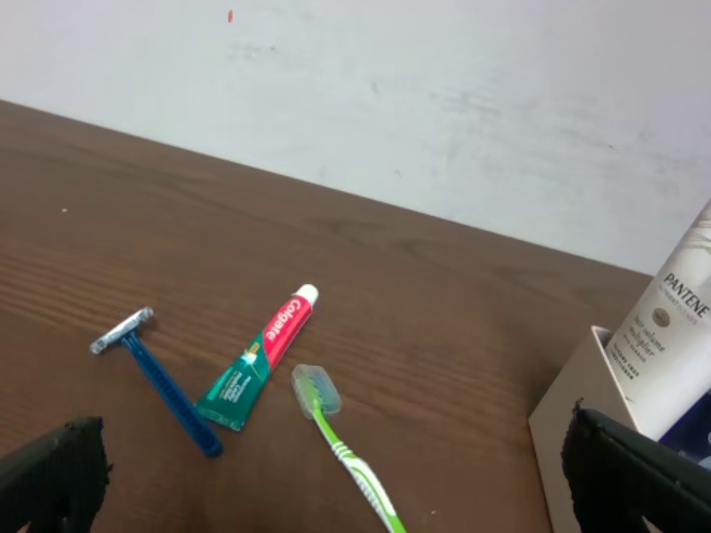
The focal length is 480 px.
- From the wrist camera view, how far is the blue razor from the fingertips (millimetres)? Tell me briefly.
- 269mm away.
- How long is a straight line from the fingertips to the green toothbrush (millimetres)? Tell me briefly.
- About 229mm from the green toothbrush.
- Is the red-and-green toothpaste tube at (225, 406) rightward of where the gripper currently is? Write 1 for yes and 0 for no.
- 0
- How far past the fingertips, in the pointing direction, is the red-and-green toothpaste tube (millimetres)? Tell me briefly.
- It's 154mm.
